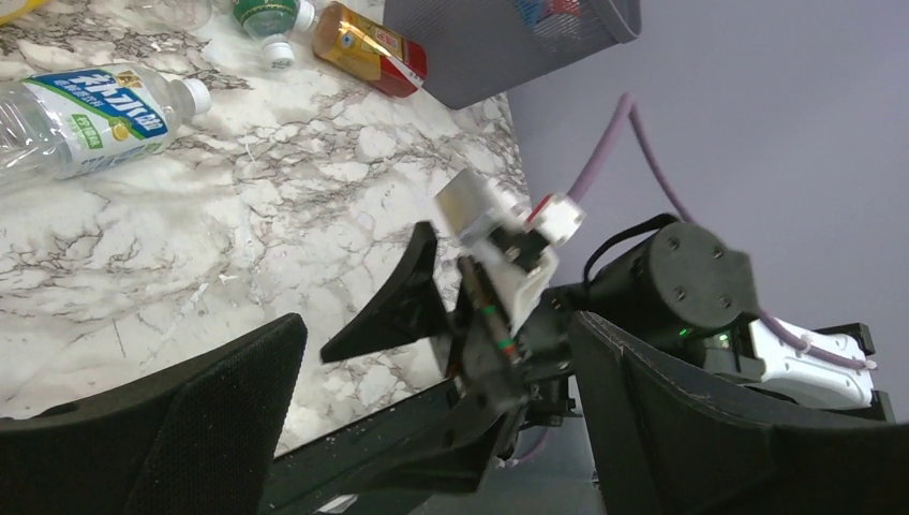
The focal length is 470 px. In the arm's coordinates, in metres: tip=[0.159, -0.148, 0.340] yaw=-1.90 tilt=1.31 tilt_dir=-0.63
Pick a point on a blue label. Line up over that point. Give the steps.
Blue label: at (99, 90)
Where the gripper would land: (126, 372)
Offset right in the picture ≈ -0.067 m
Offset up in the picture ≈ 0.190 m
Picture right, in the arm's axes = (cos(yaw), sin(yaw)) = (cos(-1.90), sin(-1.90)) = (-0.323, -0.946)
Picture up, in the arm's axes = (-sin(yaw), cos(yaw)) = (0.946, -0.323)
Move = offset right × picture right + offset up × picture up = -0.067 × (-0.323, -0.946) + 0.190 × (0.946, -0.323) = (0.201, 0.002) m
Target = tip + move = (0.159, -0.148) + (0.201, 0.002) = (0.360, -0.146) m
Distance to move = √(0.201² + 0.002²) = 0.201 m
Lined up to begin with (within 0.02 m)? 0.201 ≥ 0.02, so no
